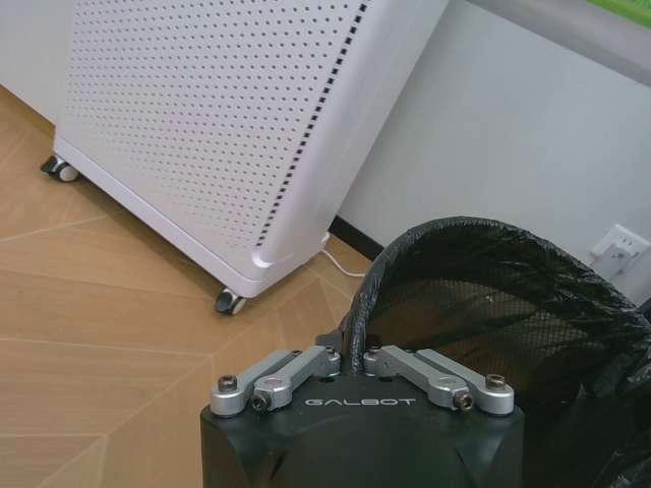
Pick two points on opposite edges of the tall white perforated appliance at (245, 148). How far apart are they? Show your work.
True size ≈ 66.1 cm
Endpoints: (54, 148), (369, 148)
Size in the image = 369 - 54 = 315 px
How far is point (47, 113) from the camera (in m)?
0.89
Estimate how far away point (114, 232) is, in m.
0.81
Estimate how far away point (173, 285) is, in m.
0.77
